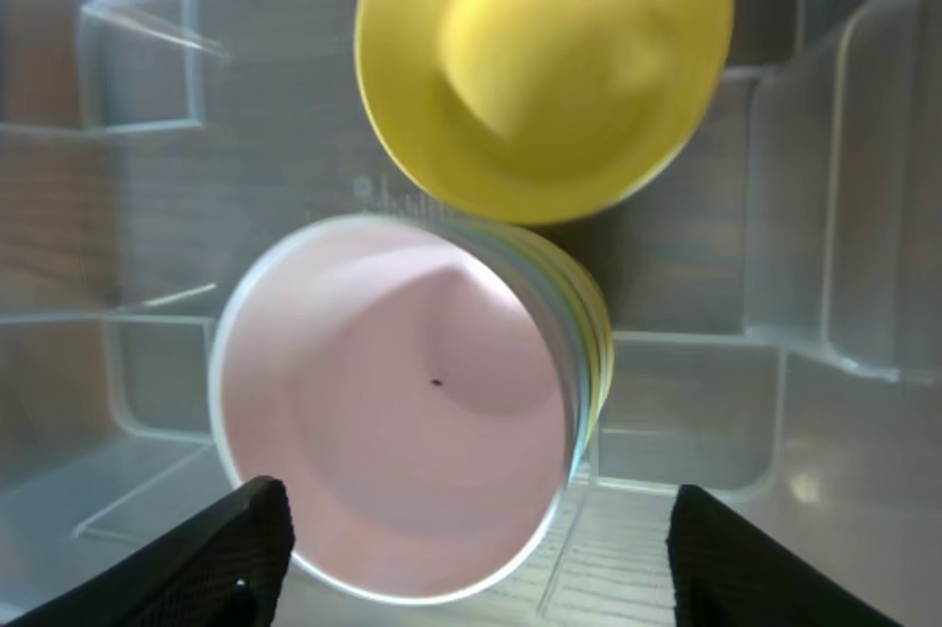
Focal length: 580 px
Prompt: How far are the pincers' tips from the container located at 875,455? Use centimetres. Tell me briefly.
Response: I'd put it at 20.9 cm.

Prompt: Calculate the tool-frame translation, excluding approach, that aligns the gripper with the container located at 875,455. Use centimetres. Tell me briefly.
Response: Shift 15.9 cm right and 7.3 cm down.

